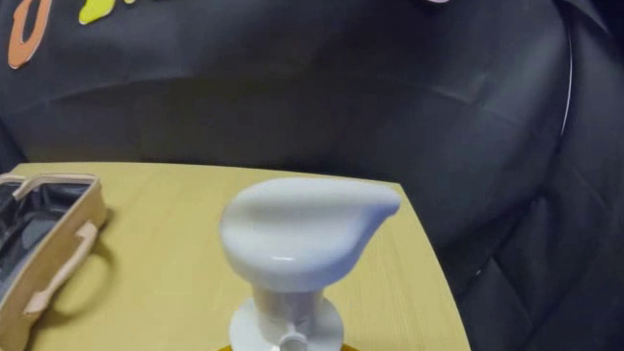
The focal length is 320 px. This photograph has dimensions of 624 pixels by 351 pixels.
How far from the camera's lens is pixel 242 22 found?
502mm

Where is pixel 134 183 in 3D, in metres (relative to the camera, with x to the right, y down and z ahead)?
(-0.326, 0.003, 0.526)

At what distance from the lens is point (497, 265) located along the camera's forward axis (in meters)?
0.75

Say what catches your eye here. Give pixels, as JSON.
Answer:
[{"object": "suitcase", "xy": [29, 258]}]

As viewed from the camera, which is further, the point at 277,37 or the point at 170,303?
the point at 277,37

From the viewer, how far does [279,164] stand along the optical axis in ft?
2.15

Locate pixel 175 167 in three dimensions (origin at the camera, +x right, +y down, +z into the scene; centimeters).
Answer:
(-27.1, -2.8, 59.7)

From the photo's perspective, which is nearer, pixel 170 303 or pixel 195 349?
pixel 195 349

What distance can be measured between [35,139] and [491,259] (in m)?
1.32

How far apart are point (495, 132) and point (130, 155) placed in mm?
811

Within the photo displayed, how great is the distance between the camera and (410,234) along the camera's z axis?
460 mm

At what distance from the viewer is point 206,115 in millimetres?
601

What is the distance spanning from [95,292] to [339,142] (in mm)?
514

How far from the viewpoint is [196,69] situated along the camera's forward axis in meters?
0.55

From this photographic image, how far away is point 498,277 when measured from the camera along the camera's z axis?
728 mm

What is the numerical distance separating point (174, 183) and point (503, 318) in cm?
87.7

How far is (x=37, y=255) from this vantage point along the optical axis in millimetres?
244
